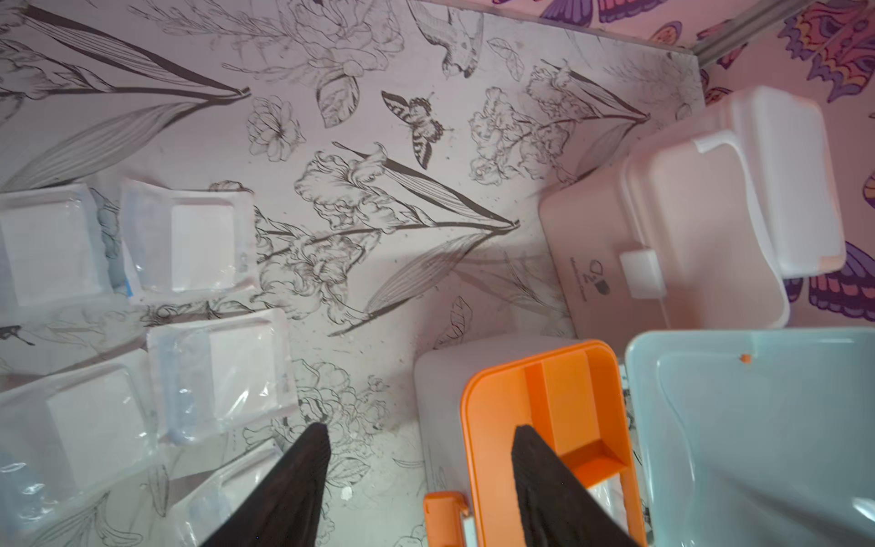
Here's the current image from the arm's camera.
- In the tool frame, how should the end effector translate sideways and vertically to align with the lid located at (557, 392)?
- 0.120 m to the right / 0.127 m down
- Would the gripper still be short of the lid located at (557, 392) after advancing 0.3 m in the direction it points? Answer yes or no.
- no
